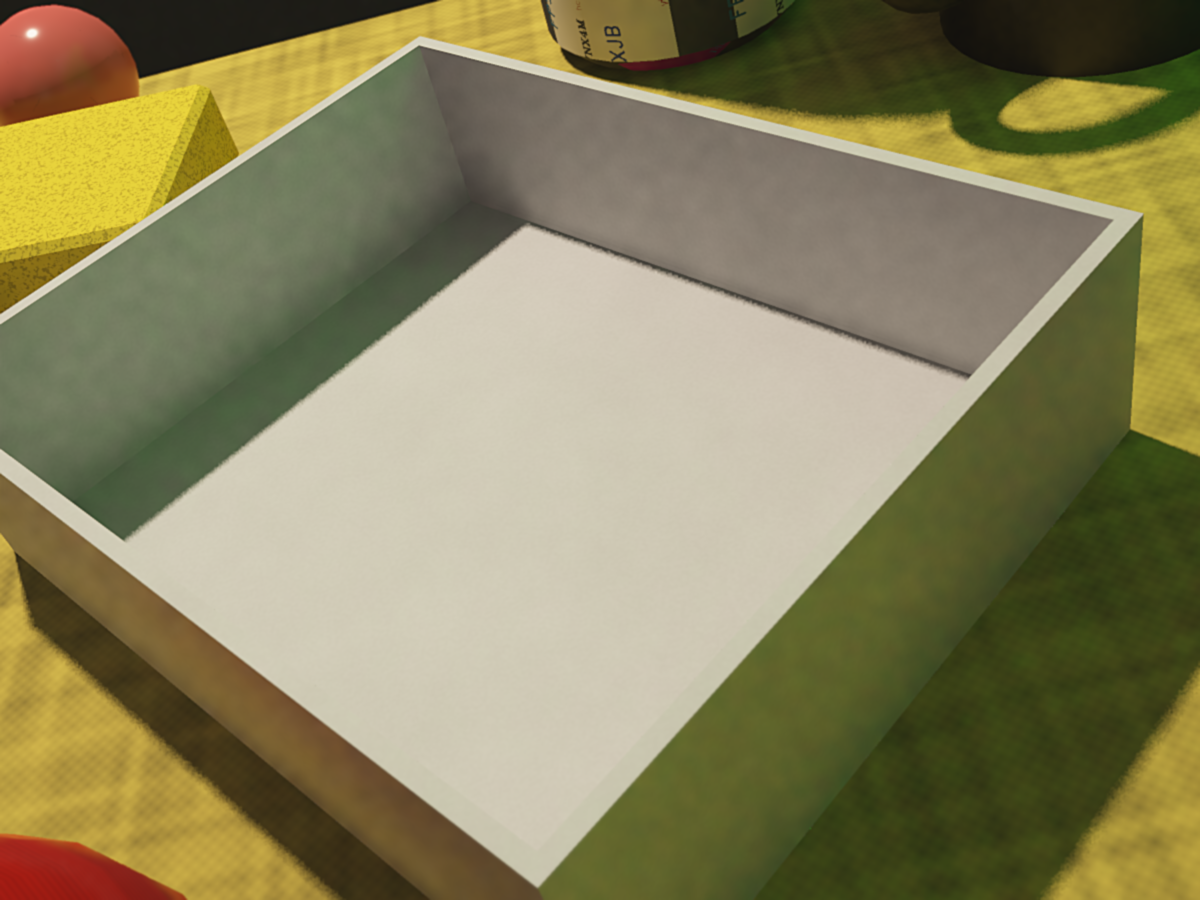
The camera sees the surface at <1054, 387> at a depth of 20 cm.
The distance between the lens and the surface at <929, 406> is 24 cm.
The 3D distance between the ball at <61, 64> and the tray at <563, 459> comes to 21 cm.
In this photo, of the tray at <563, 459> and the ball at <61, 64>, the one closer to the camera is the tray.
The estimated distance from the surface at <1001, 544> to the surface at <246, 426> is 16 cm.
